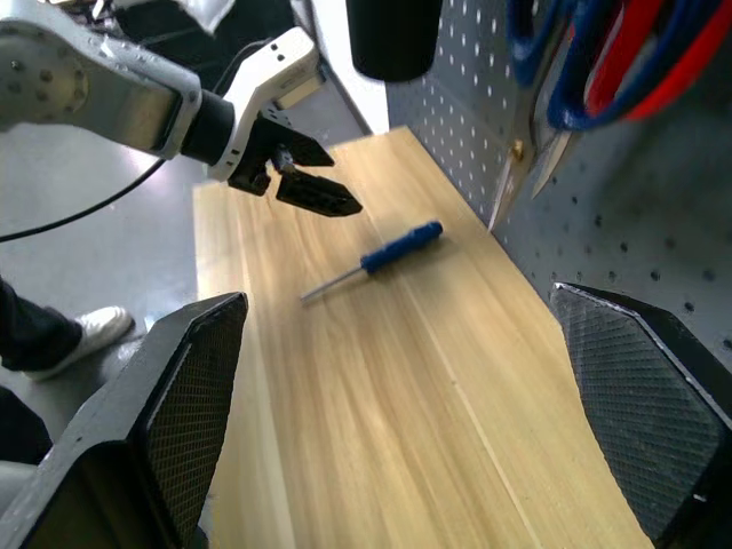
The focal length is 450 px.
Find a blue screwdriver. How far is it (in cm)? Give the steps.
Pixel: (418, 237)
Opposite edges: (301, 300), (440, 225)
Apparent size = √((440 - 301)² + (300 - 225)²) = 158 px
Real size ≈ 15.2 cm
Depth = focal length · real size / apparent size = 450 · 15.2 / 158 = 43.3 cm
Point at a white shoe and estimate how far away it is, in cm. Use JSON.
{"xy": [105, 325], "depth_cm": 120.4}
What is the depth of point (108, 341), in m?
1.208
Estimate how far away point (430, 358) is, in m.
0.357
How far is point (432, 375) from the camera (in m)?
0.347
